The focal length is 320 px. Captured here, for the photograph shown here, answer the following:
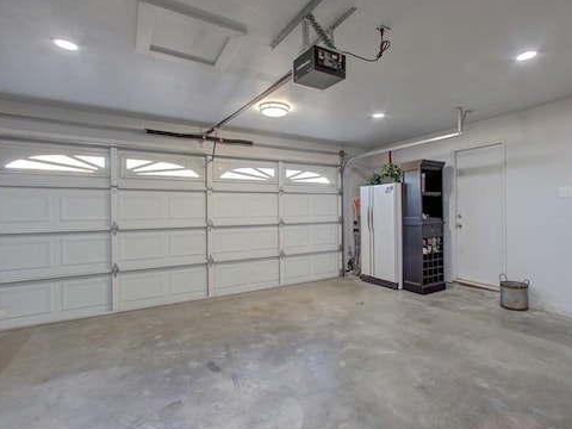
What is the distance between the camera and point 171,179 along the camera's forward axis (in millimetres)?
4851

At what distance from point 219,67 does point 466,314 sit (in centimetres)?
390

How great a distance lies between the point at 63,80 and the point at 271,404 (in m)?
3.56

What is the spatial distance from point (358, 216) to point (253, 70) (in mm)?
4086

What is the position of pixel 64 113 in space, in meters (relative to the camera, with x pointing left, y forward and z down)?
(2.69, 4.18, -1.24)

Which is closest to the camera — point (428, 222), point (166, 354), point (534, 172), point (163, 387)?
point (163, 387)

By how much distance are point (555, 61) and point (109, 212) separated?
5309 mm

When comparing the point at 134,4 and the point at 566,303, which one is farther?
the point at 566,303

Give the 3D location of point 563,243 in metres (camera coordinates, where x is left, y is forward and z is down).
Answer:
(-3.41, 3.55, 0.36)

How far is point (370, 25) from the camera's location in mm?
2217

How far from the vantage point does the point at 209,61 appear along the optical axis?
287cm

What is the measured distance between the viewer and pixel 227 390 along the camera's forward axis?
2.39 meters

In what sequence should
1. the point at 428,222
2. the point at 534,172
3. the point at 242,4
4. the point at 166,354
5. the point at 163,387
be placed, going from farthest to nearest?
the point at 428,222
the point at 534,172
the point at 166,354
the point at 163,387
the point at 242,4

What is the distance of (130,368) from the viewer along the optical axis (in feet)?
9.28

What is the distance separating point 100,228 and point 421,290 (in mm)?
4611

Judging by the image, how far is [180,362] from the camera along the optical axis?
9.44ft

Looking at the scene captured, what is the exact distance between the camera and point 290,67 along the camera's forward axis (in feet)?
9.41

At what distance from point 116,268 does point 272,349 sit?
8.55 ft

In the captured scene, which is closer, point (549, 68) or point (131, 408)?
point (131, 408)

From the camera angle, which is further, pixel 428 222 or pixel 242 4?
pixel 428 222

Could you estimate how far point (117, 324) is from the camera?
3987 mm

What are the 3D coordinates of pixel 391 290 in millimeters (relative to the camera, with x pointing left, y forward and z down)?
(-1755, 5041, 1242)

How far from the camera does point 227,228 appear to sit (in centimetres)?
524
